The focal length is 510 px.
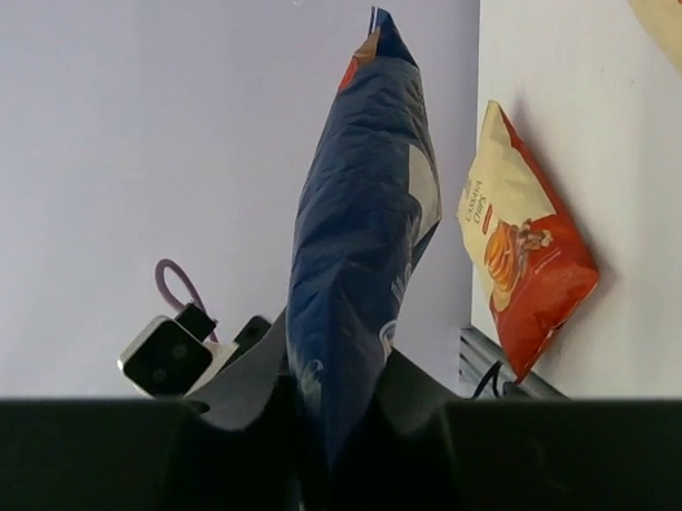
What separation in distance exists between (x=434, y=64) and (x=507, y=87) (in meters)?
0.191

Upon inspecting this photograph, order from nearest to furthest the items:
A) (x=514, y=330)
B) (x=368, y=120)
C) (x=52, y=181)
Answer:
1. (x=368, y=120)
2. (x=514, y=330)
3. (x=52, y=181)

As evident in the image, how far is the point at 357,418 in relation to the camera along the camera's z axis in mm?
84

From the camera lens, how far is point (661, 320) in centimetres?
38.4

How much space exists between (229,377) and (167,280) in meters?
0.786

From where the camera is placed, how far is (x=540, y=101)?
57.5 centimetres

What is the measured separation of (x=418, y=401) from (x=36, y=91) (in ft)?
2.954

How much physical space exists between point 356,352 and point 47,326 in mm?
891

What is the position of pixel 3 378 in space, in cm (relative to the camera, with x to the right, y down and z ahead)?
(-56.5, 20.6, 83.1)

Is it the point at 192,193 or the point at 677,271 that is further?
the point at 192,193

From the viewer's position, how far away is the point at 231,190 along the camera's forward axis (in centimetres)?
81.7

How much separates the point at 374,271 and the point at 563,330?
1.622 ft

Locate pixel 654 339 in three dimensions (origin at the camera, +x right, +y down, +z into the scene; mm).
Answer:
(241, 65, 392)

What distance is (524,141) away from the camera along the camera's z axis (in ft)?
2.019

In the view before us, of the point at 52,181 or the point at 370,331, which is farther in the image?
the point at 52,181

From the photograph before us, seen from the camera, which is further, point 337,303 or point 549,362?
point 549,362

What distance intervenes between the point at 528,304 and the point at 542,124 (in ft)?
0.674

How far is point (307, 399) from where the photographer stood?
8.6 centimetres

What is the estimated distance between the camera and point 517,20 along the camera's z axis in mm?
634

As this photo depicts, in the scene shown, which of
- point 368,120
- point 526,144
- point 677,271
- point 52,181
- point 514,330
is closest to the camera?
point 368,120

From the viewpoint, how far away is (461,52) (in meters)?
0.818

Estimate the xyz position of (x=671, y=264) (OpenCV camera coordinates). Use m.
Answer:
(0.242, 0.007, 0.373)

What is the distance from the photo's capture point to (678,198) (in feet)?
1.192
